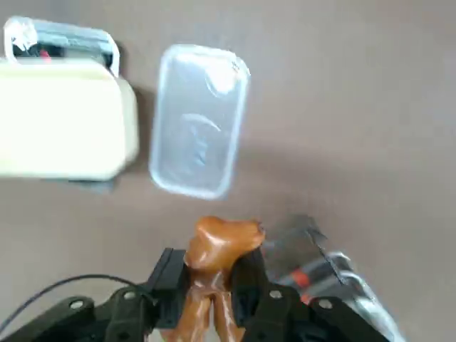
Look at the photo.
In reality, the container at (203, 81) is 113 mm wide.
From one end to the other, the container at (203, 81) is roughly 195 mm.
